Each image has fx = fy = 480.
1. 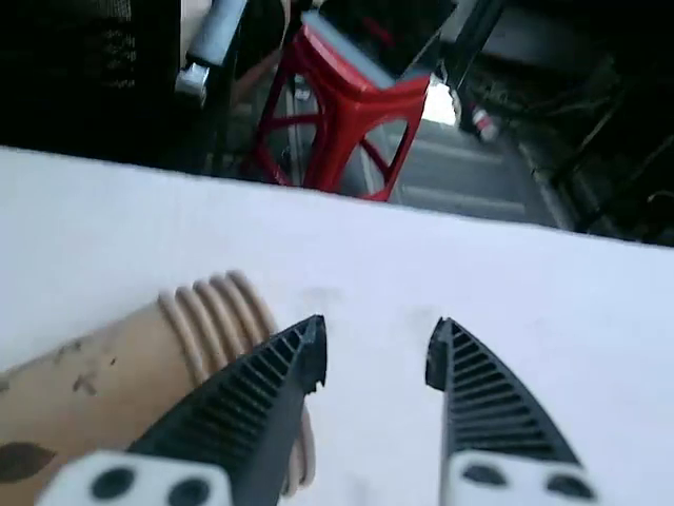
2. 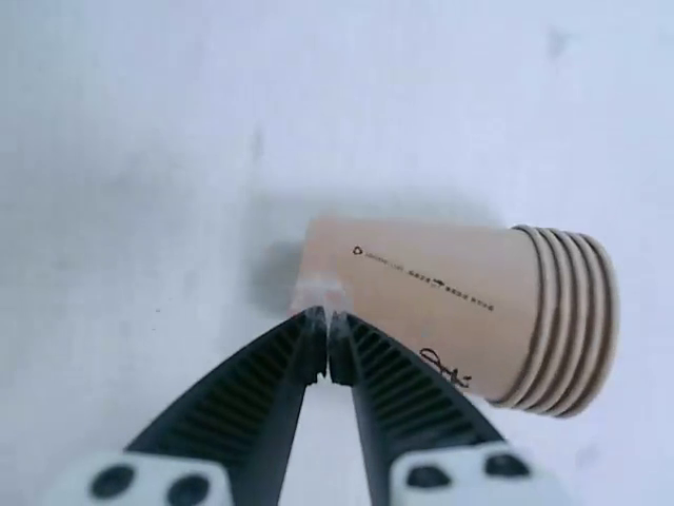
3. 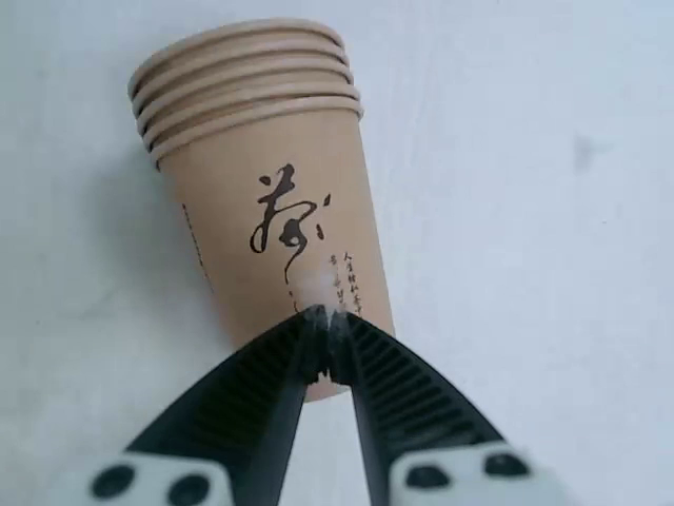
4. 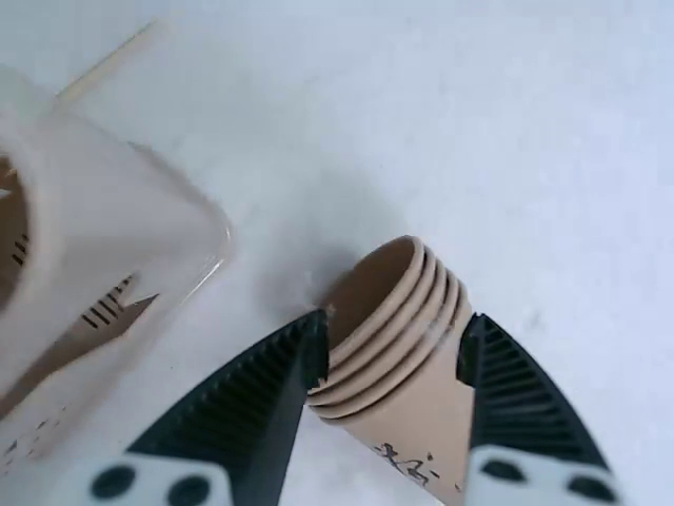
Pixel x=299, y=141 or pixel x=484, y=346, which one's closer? pixel x=484, y=346
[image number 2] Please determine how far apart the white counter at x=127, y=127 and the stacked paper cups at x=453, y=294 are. about 0.162 m
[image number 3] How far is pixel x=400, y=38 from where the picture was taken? about 0.219 m
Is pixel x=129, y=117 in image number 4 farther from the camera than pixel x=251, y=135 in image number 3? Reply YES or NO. YES
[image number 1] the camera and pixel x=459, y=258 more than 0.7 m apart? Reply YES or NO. NO
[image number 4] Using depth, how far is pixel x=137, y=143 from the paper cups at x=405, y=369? about 0.155 m
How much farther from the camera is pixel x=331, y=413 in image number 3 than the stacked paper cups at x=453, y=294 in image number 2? 0.035 m
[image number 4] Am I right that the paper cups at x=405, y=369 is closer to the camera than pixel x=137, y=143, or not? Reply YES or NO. YES
